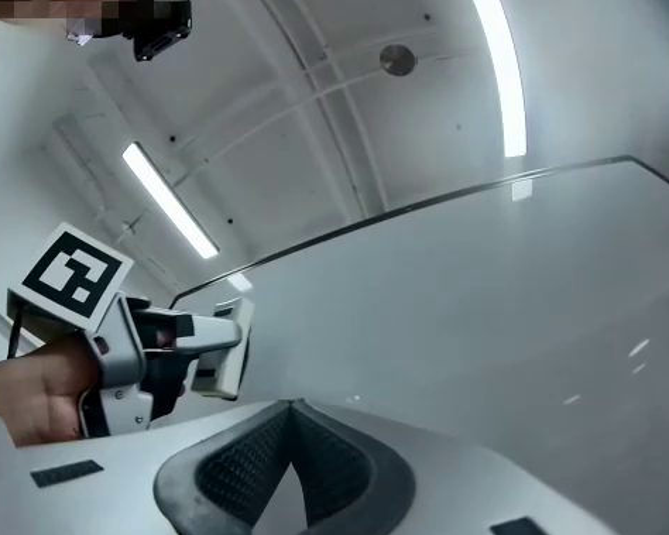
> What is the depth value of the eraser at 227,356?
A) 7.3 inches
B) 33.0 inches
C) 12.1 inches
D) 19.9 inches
A
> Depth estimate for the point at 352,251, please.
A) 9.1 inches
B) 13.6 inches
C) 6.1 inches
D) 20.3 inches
B
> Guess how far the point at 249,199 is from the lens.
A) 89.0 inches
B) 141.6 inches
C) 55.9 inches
A
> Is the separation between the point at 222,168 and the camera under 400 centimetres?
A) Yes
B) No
A
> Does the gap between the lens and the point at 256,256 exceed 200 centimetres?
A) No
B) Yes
B
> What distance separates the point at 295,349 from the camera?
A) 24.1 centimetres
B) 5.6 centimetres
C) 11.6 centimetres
A
